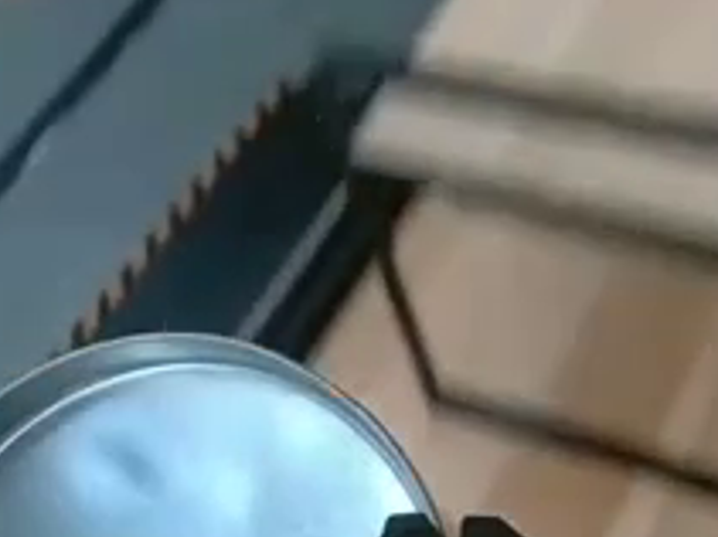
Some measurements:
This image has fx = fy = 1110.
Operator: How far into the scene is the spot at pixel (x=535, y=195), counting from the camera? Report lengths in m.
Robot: approximately 0.303 m
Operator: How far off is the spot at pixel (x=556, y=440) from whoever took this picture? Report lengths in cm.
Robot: approximately 42.1 cm
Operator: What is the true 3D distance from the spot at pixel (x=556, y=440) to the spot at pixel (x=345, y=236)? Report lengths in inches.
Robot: approximately 5.2 in
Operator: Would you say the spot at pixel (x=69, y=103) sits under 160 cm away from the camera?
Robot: no
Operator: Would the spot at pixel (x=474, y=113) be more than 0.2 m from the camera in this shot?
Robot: yes
